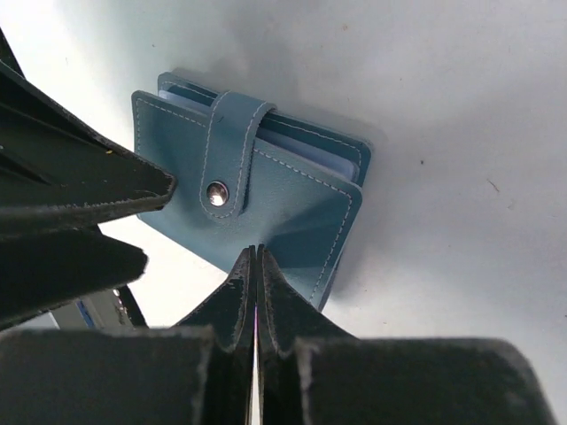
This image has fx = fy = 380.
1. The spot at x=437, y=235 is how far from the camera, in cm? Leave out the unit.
13.8
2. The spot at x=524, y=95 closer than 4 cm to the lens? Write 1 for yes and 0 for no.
0
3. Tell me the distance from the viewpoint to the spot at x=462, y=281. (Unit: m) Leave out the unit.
0.140
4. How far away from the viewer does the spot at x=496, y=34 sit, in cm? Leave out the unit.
10.9
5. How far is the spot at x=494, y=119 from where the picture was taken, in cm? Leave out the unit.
11.7
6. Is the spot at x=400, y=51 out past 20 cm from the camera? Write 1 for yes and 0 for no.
0
